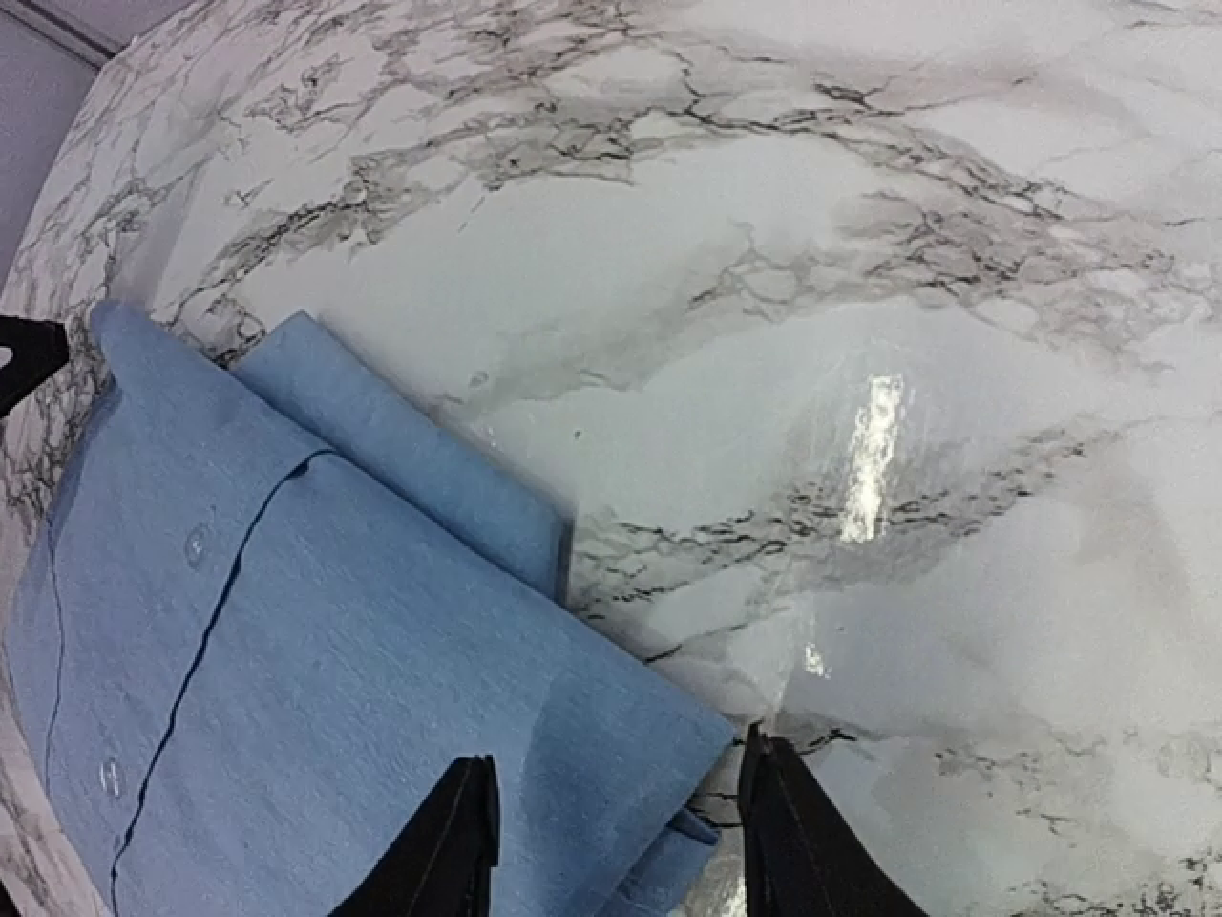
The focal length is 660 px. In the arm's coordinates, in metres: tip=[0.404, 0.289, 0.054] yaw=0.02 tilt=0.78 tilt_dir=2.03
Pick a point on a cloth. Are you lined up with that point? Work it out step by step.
Cloth: pixel (287, 597)
Spot straight below the gripper: (653, 755)
Gap right in the image ≈ -0.090 m
Gap up in the image ≈ 0.031 m
Image right, in the arm's axes = (cos(yaw), sin(yaw)) = (cos(0.02), sin(0.02)) = (1.000, 0.020)
Image up, in the arm's axes = (-sin(yaw), cos(yaw)) = (-0.020, 1.000)
Move = gap right * image right + gap up * image up = -0.090 * (1.000, 0.020) + 0.031 * (-0.020, 1.000) = (-0.091, 0.029) m
Goal = tip + move = (0.404, 0.289) + (-0.091, 0.029) = (0.313, 0.318) m
Distance to move = sqrt((-0.091)^2 + 0.029^2) = 0.096 m
Lined up (within 0.02 m)? 0.096 >= 0.02, so no
